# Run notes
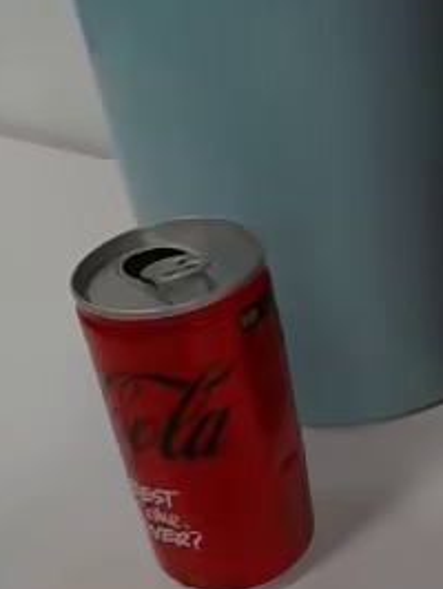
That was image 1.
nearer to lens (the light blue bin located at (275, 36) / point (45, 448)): The light blue bin located at (275, 36)
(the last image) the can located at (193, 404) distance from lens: 21.9 centimetres
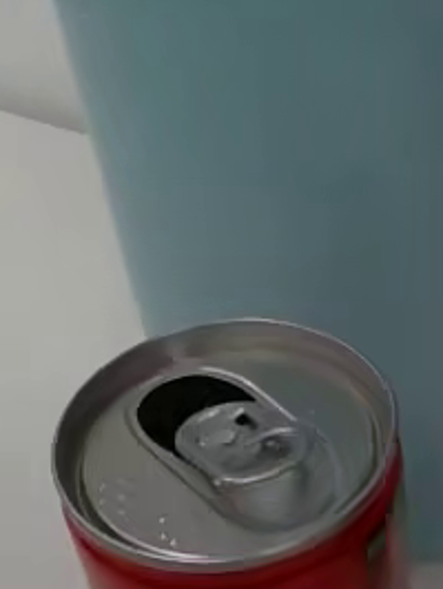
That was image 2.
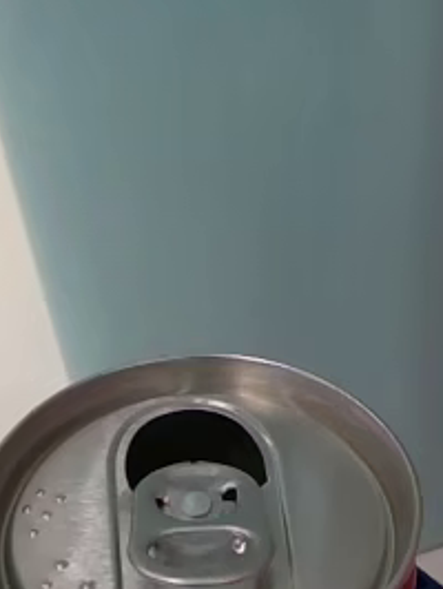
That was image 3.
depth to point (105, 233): 17.2 centimetres
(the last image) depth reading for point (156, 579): 9.7 centimetres
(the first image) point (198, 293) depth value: 21.2 centimetres
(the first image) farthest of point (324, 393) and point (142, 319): Point (324, 393)
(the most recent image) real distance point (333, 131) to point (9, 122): 7.1 centimetres
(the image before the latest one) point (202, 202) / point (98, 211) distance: 24.1 centimetres
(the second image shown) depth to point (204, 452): 12.7 centimetres
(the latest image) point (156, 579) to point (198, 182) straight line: 7.6 centimetres
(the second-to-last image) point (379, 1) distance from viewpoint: 14.4 centimetres
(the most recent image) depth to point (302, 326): 16.9 centimetres
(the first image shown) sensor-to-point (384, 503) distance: 28.2 centimetres
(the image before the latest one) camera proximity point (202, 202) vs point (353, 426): Point (353, 426)
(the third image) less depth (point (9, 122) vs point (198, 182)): Point (198, 182)
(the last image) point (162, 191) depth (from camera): 15.7 centimetres
